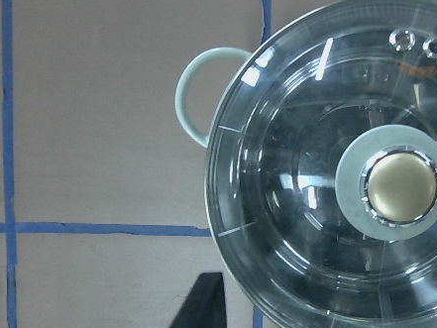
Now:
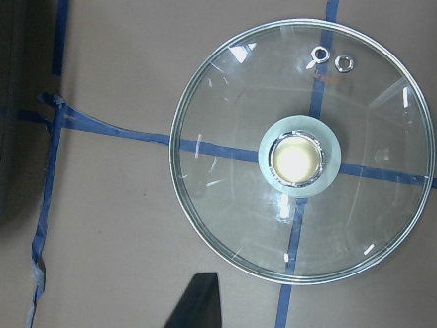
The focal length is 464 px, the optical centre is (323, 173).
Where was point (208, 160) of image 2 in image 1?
out of view
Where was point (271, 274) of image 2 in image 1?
out of view
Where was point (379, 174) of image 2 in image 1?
[80, 228]
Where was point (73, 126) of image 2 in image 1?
out of view
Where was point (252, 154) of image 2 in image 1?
out of view
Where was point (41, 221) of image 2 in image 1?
out of view
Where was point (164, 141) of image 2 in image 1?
out of view
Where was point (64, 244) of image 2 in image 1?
out of view
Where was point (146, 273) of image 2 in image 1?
out of view
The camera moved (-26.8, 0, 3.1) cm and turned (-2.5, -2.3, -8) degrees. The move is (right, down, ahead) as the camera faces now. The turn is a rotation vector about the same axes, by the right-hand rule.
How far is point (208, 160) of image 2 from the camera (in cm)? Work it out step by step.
In image 1: out of view, so can't triangulate
Estimated depth ≈ 42.4 cm
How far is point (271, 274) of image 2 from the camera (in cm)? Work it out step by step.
In image 1: out of view, so can't triangulate
Estimated depth ≈ 43.5 cm
